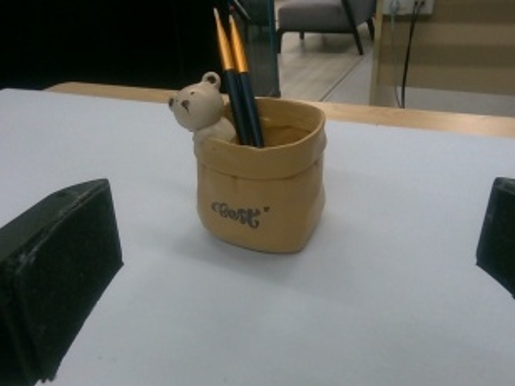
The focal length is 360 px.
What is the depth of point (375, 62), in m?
1.467
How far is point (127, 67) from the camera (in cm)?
149.9
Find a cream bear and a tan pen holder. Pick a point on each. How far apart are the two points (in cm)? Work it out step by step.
Cream bear: pixel (198, 102), depth ≈ 18.9 cm
Tan pen holder: pixel (261, 187), depth ≈ 20.0 cm
Offset across the image ≈ 5.5 cm
Depth offset = 20.0 − 18.9 = 1.1 cm
Total distance = √(offset across the image² + depth offset²) = √(5.5² + 1.1²) = 5.6 cm
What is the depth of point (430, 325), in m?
0.179
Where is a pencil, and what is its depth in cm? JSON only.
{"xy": [236, 44], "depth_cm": 23.2}
